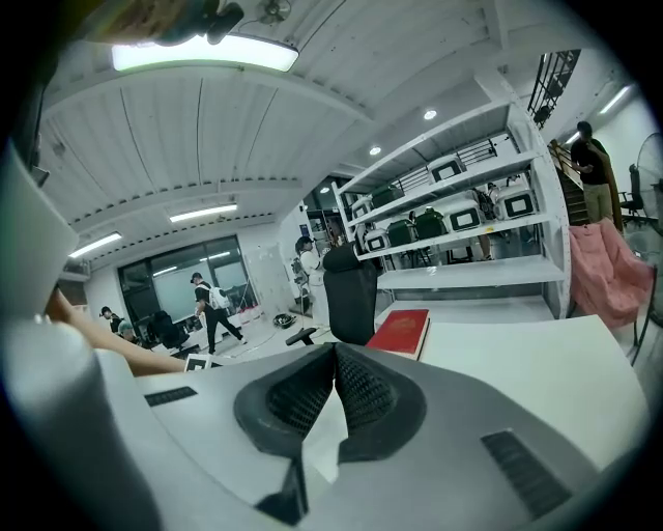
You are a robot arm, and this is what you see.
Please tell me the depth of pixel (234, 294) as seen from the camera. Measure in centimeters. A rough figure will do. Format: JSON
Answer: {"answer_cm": 391}
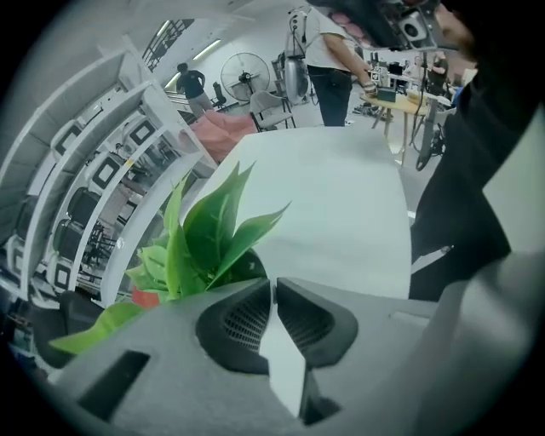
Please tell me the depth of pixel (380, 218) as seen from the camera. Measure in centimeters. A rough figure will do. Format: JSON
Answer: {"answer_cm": 21}
